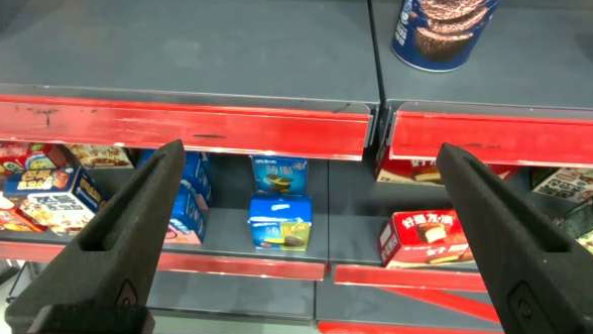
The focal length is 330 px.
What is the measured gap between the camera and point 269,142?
287mm

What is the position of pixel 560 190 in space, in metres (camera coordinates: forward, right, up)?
(0.644, 0.512, -0.045)

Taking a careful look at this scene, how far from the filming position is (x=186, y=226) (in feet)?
1.721

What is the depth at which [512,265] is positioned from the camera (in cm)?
8.5

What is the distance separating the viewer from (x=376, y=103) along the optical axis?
0.906 feet

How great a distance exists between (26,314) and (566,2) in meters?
0.483

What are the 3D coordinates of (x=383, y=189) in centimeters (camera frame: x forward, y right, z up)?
(66.6, 17.6, -4.4)

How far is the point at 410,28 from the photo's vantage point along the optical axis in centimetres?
28.4

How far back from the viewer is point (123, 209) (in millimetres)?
87

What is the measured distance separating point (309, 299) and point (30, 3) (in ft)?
2.695

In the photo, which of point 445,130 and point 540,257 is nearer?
point 540,257

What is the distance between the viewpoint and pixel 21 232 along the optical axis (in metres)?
0.596

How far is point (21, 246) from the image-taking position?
0.595 meters

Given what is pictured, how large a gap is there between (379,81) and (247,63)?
119 mm

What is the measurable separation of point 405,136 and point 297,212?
266 millimetres

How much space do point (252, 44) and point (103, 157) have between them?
475 millimetres

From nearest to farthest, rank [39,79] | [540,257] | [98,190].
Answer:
[540,257] → [39,79] → [98,190]

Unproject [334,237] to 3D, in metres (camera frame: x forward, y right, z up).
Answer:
(0.616, 0.071, -0.131)

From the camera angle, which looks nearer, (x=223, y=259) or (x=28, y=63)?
(x=28, y=63)

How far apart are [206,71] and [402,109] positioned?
172 mm

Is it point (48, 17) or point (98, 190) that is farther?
point (98, 190)

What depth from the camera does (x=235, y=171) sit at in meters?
0.673

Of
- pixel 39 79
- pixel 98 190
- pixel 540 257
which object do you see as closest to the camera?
pixel 540 257
